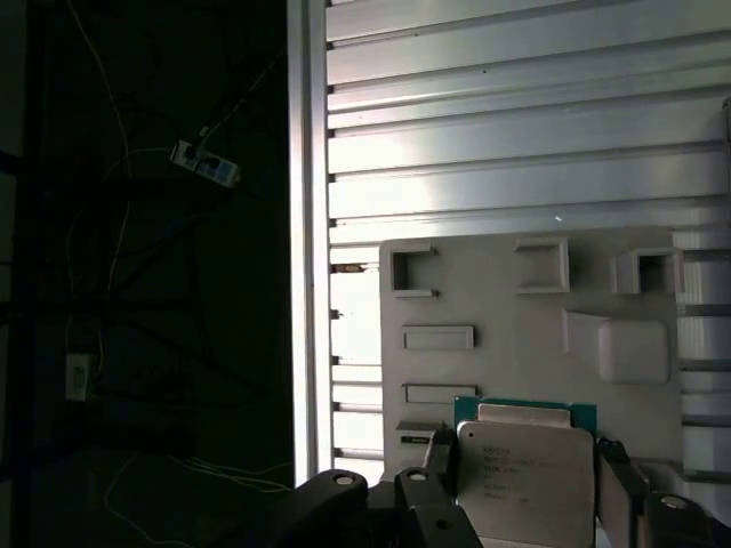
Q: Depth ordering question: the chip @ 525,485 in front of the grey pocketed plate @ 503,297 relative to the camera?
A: yes
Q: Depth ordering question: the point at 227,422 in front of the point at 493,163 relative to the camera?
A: no
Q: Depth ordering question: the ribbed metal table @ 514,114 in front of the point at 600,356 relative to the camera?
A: no
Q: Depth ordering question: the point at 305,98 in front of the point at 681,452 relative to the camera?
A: no
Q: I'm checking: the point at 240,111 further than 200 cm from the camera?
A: no
